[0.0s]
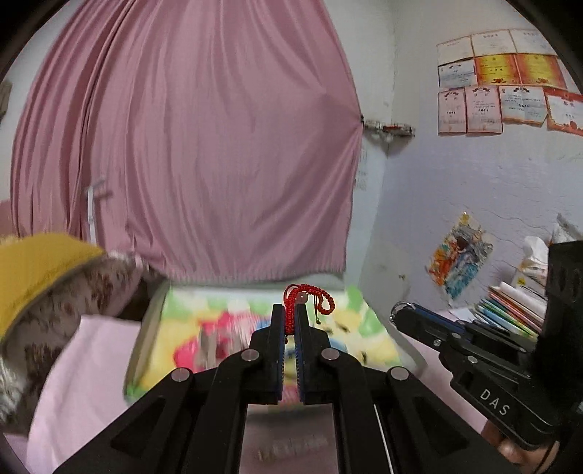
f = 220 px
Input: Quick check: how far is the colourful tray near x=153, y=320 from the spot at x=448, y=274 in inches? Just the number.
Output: 43
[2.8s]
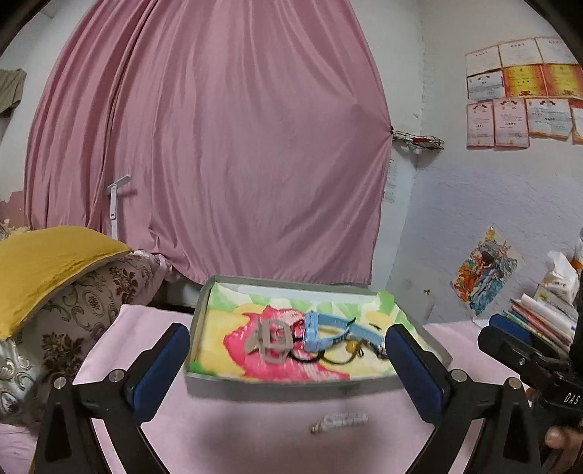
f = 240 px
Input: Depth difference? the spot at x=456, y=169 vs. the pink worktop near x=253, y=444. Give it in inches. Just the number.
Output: 34
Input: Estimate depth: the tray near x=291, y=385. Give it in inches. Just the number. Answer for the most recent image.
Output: 7
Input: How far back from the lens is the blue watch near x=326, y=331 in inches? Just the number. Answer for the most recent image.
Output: 14
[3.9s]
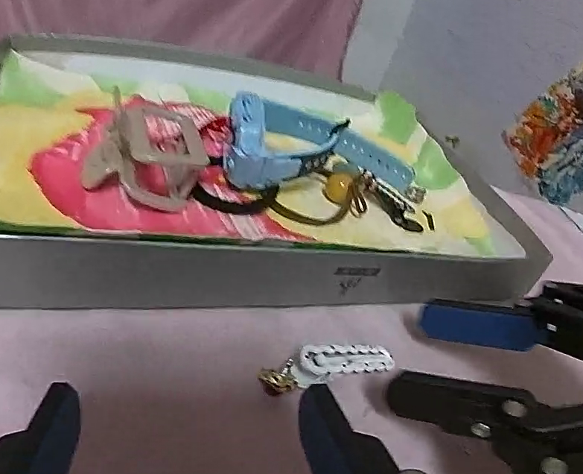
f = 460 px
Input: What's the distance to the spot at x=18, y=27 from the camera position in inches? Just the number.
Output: 36
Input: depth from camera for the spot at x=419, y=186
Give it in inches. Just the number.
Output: 14
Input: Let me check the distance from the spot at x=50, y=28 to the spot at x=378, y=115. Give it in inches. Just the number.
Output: 37
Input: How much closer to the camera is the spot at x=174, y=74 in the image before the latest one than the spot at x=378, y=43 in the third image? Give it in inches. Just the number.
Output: 16
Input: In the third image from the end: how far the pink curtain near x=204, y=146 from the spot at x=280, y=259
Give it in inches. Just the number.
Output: 30
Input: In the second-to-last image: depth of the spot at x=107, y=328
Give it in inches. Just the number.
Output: 18
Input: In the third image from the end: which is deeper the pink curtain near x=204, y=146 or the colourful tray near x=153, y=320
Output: pink curtain
